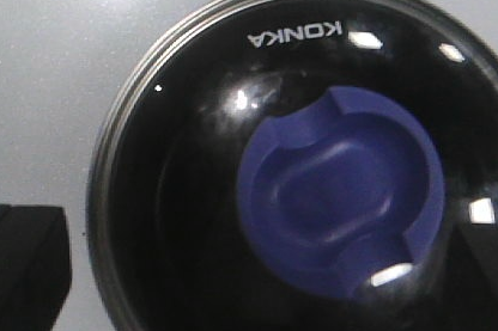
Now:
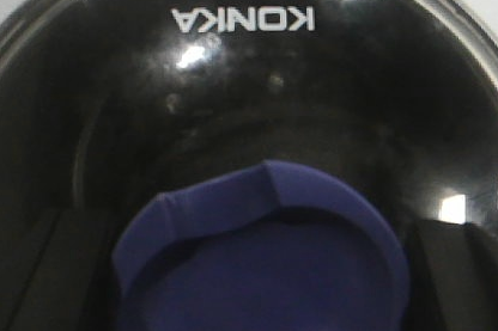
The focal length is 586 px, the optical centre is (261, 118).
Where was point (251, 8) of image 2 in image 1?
[299, 27]
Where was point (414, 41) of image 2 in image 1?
[419, 35]
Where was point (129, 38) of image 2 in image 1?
[213, 64]
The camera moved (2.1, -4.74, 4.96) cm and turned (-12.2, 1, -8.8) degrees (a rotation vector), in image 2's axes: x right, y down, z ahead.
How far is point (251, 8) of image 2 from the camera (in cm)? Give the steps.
Same point in image 1: (299, 27)
Lens distortion: small
Without the rotation = (299, 27) rotated by (12.2, -1, 8.8) degrees = (315, -100)
Shift in y = -100 − 8 = -108 px
Pixels from centre = -100 − 118 = -218 px
Depth = (focal length × move down − pixels from centre × move ahead) ÷ shift = (586 × (-4.74) − (-218) × 4.96) ÷ (-108) = (-2777.64 − (-1081.28)) ÷ (-108) = -1696.36 ÷ (-108) = 15.7 cm
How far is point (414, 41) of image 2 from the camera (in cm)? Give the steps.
Same point in image 1: (419, 35)
Lens distortion: small
Without the rotation = (419, 35) rotated by (12.2, -1, 8.8) degrees = (437, -71)
Shift in y = -71 − 41 = -112 px
Pixels from centre = -71 − 118 = -189 px
Depth = (focal length × move down − pixels from centre × move ahead) ÷ shift = (586 × (-4.74) − (-189) × 4.96) ÷ (-112) = (-2777.64 − (-937.44)) ÷ (-112) = -1840.2 ÷ (-112) = 16.4 cm
